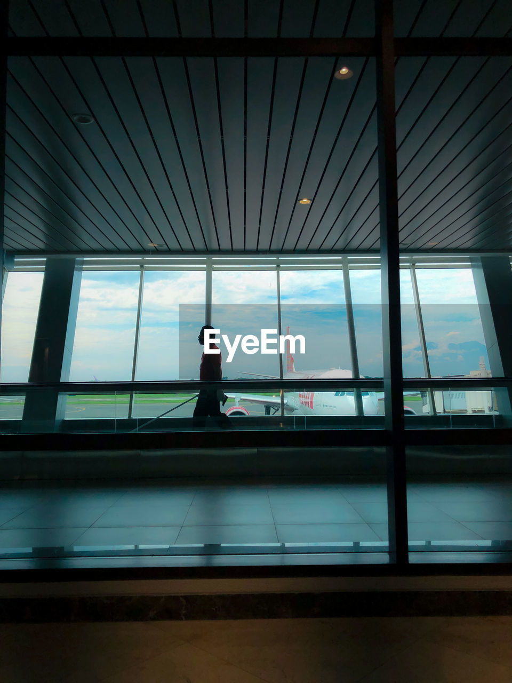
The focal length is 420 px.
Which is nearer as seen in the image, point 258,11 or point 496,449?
point 258,11

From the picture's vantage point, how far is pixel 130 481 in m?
4.59

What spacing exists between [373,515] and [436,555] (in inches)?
35.4

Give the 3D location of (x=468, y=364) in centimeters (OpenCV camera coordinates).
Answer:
(398, 42, 782)

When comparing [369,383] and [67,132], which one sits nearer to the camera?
[67,132]

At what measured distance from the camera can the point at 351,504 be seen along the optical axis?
12.0ft

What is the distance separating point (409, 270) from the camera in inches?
318

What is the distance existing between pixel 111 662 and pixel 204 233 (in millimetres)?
5466

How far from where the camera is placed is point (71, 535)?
3.11 metres

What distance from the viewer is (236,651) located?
6.47ft

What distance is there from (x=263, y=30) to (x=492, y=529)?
3.82m

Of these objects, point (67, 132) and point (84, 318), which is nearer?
point (67, 132)

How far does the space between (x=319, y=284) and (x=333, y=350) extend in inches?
51.6

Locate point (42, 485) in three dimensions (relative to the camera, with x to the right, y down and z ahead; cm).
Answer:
(-225, 152, 441)

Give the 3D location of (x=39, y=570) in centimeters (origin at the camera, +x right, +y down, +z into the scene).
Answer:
(-115, 122, 222)

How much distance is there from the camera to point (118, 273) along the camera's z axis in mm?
7742

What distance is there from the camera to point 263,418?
3674mm

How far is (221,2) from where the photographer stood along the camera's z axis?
95.4 inches

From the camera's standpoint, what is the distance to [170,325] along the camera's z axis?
789cm

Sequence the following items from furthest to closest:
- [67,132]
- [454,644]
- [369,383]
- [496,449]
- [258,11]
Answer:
[369,383]
[496,449]
[67,132]
[258,11]
[454,644]

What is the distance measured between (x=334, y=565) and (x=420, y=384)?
3249mm

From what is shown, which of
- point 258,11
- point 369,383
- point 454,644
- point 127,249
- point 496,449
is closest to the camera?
point 454,644

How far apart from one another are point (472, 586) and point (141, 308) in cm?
682
